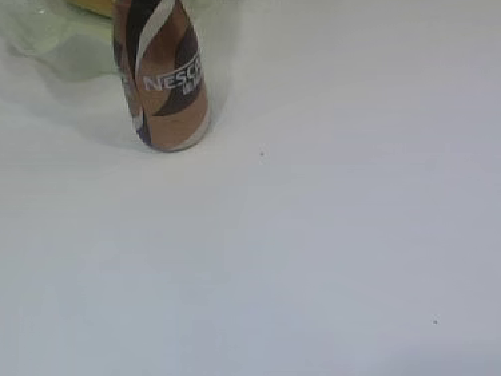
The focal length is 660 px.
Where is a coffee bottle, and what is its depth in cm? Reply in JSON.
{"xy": [155, 44], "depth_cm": 41.7}
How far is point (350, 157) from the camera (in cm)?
46.8
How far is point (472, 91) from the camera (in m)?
0.50
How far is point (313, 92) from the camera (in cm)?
51.4
